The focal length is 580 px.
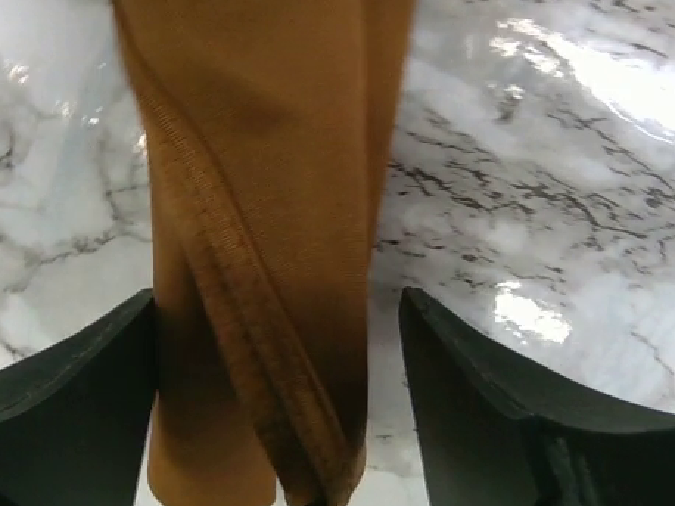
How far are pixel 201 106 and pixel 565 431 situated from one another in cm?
8.1

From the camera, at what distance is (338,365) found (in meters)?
0.122

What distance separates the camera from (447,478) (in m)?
0.098

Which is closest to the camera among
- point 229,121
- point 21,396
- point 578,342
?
point 21,396

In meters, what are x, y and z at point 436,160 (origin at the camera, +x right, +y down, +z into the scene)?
(0.024, -0.023, 0.143)

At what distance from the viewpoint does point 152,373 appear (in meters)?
0.128

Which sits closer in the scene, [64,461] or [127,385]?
[64,461]

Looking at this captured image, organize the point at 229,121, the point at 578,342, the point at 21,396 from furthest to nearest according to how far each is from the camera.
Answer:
1. the point at 578,342
2. the point at 229,121
3. the point at 21,396

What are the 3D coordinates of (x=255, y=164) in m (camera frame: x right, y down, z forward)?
(-0.016, -0.017, 0.111)

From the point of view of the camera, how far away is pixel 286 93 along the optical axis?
11.0 centimetres

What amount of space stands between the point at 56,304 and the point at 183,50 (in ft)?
0.326

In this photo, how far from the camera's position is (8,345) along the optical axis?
177 mm

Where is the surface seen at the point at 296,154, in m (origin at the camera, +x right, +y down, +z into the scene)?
(-0.008, -0.019, 0.113)

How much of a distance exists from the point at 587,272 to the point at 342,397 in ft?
0.234

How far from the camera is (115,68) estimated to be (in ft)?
0.470

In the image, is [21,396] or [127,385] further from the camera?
[127,385]

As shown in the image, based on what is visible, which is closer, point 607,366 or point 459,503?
point 459,503

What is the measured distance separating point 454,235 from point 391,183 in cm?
2.1

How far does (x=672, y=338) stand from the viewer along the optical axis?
6.00 inches

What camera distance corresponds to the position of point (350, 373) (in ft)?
0.406

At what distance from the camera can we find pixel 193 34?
0.107 meters

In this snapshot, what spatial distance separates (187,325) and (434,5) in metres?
0.091
